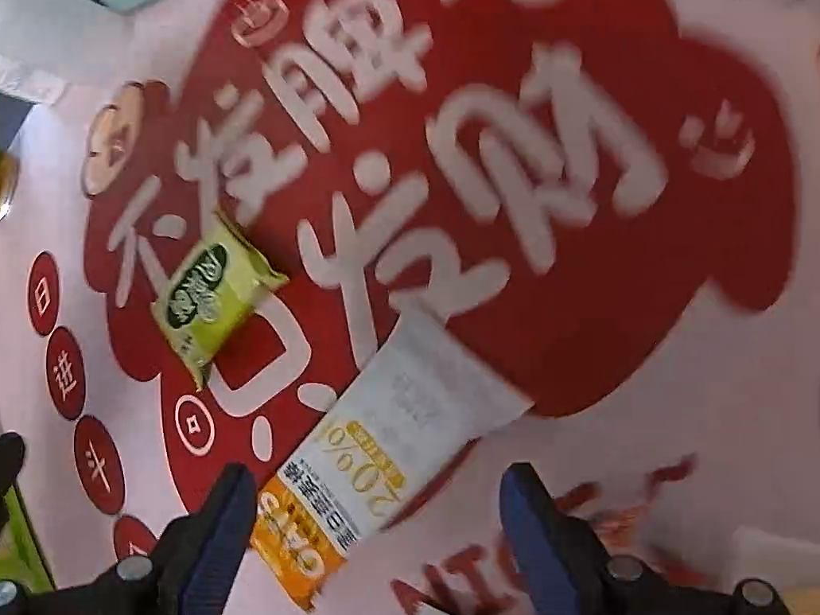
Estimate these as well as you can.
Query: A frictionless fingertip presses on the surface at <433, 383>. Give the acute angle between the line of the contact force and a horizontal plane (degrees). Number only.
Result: 59
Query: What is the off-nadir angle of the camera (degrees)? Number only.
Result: 21
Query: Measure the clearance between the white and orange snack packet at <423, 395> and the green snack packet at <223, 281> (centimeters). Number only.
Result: 4.6
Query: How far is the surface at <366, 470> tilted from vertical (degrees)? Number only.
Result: 86
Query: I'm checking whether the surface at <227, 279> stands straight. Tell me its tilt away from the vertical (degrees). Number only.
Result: 84
